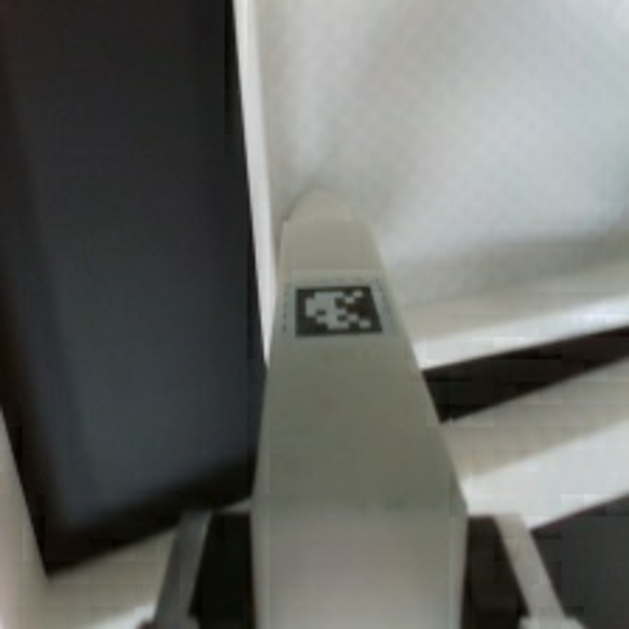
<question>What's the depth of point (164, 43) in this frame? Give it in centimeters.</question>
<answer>Its depth is about 17.8 cm.</answer>
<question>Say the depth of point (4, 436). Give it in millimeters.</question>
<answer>Roughly 200 mm from the viewpoint.</answer>
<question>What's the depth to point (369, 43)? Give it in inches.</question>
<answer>It's 7.1 in away.</answer>
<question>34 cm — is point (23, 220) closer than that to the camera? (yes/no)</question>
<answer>yes</answer>
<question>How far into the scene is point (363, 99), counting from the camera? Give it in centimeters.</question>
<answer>18.5 cm or so.</answer>
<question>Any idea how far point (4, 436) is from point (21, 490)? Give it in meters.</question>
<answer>It's about 0.018 m.</answer>
